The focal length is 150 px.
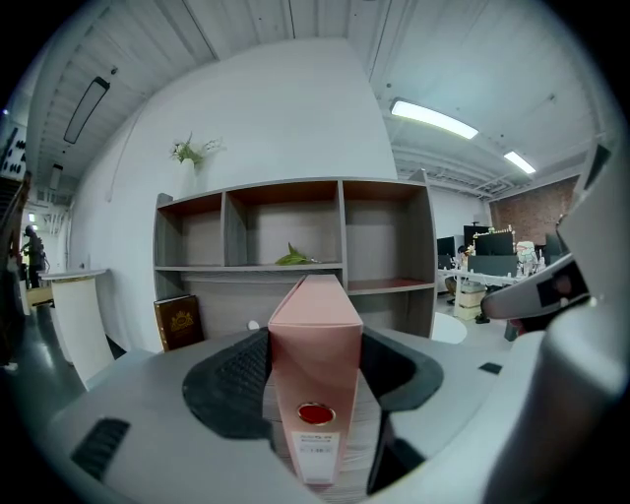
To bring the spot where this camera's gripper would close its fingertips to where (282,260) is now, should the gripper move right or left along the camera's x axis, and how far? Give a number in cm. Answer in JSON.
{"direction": "left", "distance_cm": 8.7}

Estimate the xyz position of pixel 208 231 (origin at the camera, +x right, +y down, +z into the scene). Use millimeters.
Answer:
(-395, -89, 485)

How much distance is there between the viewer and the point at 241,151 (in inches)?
19.30

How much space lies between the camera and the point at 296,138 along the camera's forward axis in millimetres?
482

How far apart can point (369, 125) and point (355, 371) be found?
75.6 cm

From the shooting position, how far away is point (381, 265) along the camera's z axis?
463 mm

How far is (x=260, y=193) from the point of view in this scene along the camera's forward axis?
387 millimetres

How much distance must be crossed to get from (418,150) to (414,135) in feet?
1.191

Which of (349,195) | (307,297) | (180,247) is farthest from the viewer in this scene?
(180,247)

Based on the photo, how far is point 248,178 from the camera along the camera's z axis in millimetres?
488

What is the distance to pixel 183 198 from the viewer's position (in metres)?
0.352

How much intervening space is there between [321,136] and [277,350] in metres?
0.655

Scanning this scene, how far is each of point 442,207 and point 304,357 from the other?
13.619 feet

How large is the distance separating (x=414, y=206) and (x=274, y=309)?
0.565 meters

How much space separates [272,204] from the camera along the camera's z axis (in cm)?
47.6

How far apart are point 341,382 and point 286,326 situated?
0.181 ft

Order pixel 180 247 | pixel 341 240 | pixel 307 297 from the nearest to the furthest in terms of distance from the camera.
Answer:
pixel 307 297, pixel 341 240, pixel 180 247

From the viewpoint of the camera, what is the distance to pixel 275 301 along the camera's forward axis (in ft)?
1.559

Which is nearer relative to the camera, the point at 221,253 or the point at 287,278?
the point at 221,253

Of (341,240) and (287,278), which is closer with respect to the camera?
(341,240)

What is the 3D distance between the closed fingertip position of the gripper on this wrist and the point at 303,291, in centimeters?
4.1

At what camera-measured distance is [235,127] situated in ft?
1.614

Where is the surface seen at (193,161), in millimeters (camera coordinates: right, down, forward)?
(-476, -373, 434)

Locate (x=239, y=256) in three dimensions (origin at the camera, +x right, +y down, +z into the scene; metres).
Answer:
(-0.226, 0.003, 0.427)

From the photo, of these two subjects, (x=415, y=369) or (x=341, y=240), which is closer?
(x=415, y=369)

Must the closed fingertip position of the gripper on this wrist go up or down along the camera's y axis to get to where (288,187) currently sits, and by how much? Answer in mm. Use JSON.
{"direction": "up", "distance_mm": 233}

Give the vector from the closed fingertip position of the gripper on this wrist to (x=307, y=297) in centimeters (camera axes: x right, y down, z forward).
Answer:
(-1.3, -1.7, 1.6)
